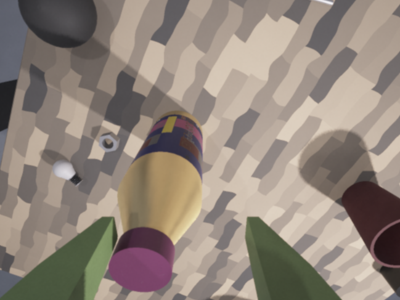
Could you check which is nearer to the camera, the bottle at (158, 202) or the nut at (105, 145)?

bottle

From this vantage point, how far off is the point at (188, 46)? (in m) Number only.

0.237

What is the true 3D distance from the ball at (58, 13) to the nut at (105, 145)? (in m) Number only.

0.137

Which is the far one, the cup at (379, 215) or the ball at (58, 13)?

cup

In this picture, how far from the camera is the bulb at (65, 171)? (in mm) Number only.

278

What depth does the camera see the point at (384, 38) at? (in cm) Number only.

23.2

